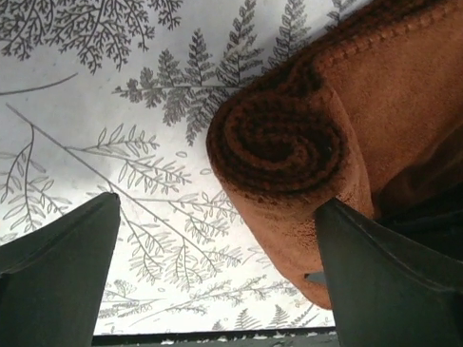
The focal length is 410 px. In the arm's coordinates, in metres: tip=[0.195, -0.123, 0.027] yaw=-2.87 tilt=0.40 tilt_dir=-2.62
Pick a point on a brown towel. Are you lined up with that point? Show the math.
Brown towel: pixel (447, 74)
Where the gripper would land: (193, 155)
Error right in the picture ≈ 0.107 m
Error up in the picture ≈ 0.022 m
Picture right, in the arm's axes = (cos(yaw), sin(yaw)) = (cos(-2.87), sin(-2.87)) = (-0.963, -0.268)
Picture up, in the arm's axes = (-sin(yaw), cos(yaw)) = (0.268, -0.963)
Move = error right · picture right + error up · picture up = 0.107 · (-0.963, -0.268) + 0.022 · (0.268, -0.963) = (-0.097, -0.050) m
Target = tip + move = (0.195, -0.123) + (-0.097, -0.050) = (0.098, -0.173) m
Distance to move = √((-0.097)² + (-0.050)²) = 0.109 m
Lined up (within 0.02 m)? 0.109 ≥ 0.02, so no
